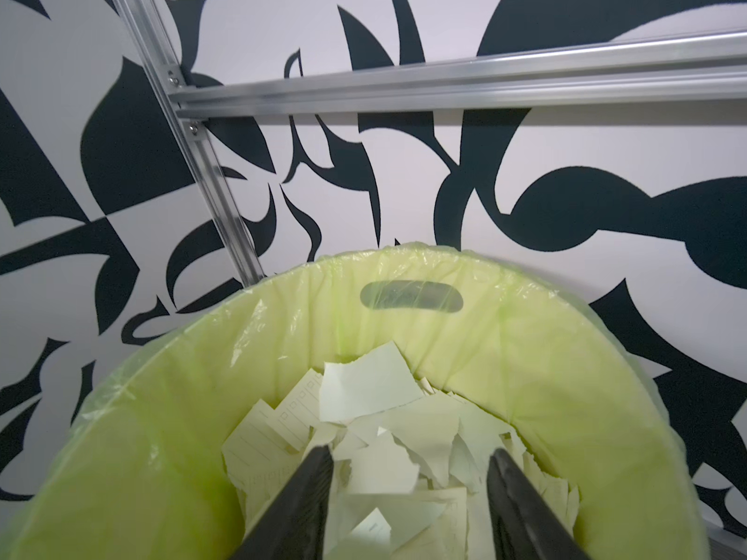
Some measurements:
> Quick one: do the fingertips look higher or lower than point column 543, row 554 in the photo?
higher
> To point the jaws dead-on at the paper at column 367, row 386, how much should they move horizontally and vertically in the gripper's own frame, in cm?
4.5 cm to the left; 10.5 cm down
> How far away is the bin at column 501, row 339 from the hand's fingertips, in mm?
approximately 159 mm
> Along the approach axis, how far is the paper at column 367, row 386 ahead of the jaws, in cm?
approximately 14.0 cm
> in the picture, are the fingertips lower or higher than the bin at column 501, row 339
lower
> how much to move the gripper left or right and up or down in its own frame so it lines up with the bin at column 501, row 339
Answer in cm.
6.2 cm to the right; 5.6 cm down
